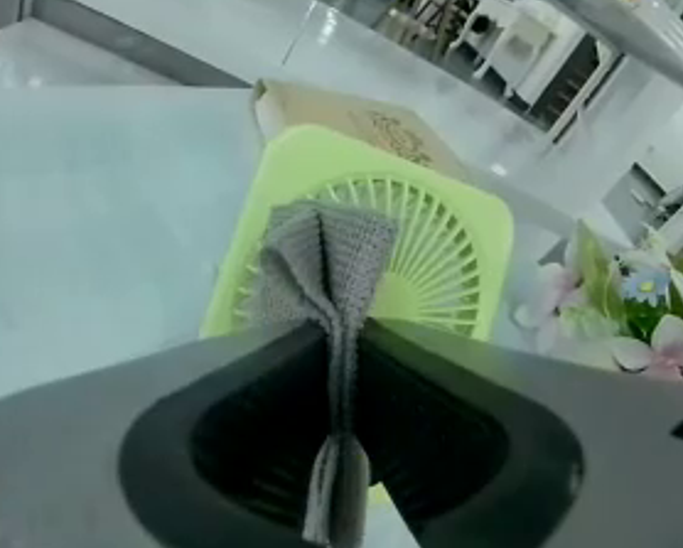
Which is nearer to the camera, would you say: point [367, 180] or the grey cloth near [332, 281]?
The grey cloth near [332, 281].

What distance is point [210, 65] from the camera at (millimeters)?
472 mm.

Say which is nearer to the lens: point [138, 286] or point [522, 1].
Point [138, 286].

camera to point [608, 67] longer than camera to point [332, 207]?
Yes.

So how far is point [325, 291] from the grey cloth near [332, 281] (millimeters)?
3 mm.

What's the distance to point [325, 291] from the camera position (millimeters)?
106 mm.

